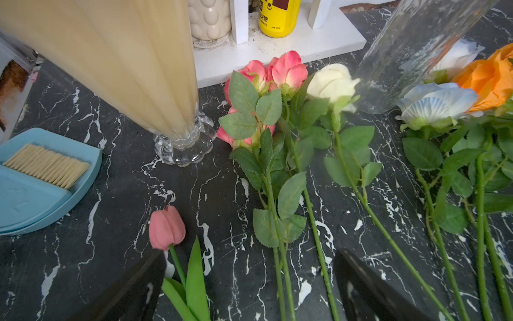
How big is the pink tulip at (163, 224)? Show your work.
Physical size ~ 3.9 cm
Edge pixels: (157, 210), (172, 244)
Size in pixels = sqrt((172 - 157)**2 + (244 - 210)**2) = 37 px
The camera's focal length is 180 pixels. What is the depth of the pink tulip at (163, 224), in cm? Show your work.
Depth = focal length * physical size / size in pixels = 180 * 3.9 / 37 = 19.0 cm
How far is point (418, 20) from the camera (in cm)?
19.2
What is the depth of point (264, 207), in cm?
22.4
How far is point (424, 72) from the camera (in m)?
0.23
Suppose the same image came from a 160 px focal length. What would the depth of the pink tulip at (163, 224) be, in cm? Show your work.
Depth = focal length * physical size / size in pixels = 160 * 3.9 / 37 = 16.9 cm
